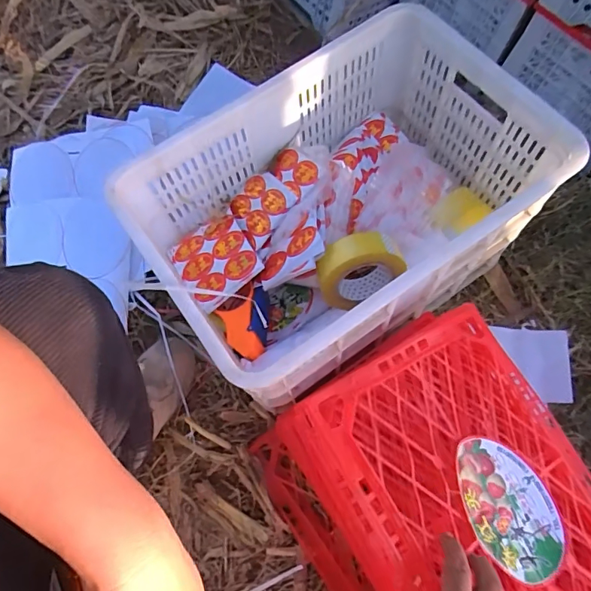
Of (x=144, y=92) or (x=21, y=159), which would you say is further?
(x=144, y=92)

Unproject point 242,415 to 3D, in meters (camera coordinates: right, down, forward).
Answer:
(-0.086, 0.195, 0.762)

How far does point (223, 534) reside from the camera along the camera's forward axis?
2.347ft

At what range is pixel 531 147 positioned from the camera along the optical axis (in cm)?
64.8

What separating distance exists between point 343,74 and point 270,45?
40.6cm

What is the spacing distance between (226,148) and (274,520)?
21.90 inches

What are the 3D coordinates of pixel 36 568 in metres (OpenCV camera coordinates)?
(-0.219, 0.231, 0.395)

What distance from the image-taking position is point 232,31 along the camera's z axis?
102.3cm

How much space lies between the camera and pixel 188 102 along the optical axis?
38.53 inches

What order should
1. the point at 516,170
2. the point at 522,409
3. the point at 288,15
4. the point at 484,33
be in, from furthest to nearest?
the point at 288,15 → the point at 484,33 → the point at 516,170 → the point at 522,409

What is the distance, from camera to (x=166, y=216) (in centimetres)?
72.6

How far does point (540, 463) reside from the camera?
0.588 m

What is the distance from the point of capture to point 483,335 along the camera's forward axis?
627 millimetres

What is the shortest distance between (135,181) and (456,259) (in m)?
0.453

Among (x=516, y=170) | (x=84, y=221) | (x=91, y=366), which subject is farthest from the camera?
(x=84, y=221)

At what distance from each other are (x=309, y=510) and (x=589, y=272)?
0.618 m

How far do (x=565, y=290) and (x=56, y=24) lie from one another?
1.177m

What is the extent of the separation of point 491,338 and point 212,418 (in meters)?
0.438

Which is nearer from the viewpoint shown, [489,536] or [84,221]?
[489,536]

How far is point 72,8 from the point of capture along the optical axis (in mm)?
1012

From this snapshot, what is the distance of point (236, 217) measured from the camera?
73.3 cm

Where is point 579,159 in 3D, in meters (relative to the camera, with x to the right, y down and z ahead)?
(0.340, -0.163, 0.566)
